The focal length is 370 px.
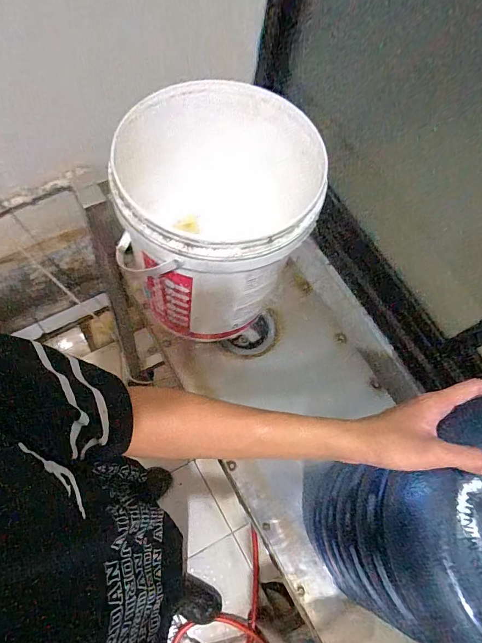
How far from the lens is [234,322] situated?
713mm

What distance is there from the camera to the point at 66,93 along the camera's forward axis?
2.697ft

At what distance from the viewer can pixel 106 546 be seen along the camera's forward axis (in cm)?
29.3

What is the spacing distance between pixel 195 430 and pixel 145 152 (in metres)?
0.534

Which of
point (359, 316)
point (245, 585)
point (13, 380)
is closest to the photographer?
point (13, 380)

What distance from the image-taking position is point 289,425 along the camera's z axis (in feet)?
1.130

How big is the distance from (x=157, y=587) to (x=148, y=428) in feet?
0.756

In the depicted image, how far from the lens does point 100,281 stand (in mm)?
1402

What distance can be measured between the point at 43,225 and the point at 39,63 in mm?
479

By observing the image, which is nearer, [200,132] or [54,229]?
[200,132]

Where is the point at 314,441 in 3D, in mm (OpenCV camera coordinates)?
(68, 116, 339)

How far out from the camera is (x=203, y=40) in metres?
0.887

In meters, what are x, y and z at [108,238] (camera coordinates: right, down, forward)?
(-0.456, -0.261, 1.272)

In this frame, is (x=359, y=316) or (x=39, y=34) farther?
(x=359, y=316)

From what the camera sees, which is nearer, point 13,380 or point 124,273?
point 13,380

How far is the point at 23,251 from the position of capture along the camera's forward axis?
1127mm

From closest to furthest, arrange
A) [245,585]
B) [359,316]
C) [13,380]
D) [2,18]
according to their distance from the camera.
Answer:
[13,380] < [2,18] < [359,316] < [245,585]

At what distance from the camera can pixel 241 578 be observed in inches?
44.33

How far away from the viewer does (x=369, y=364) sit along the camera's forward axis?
82.3 centimetres

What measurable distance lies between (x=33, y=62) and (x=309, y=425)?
831 mm

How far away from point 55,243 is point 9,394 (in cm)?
105.7

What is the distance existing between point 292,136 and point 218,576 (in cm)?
126.7

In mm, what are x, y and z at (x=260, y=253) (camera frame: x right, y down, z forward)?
(22, -81, 522)
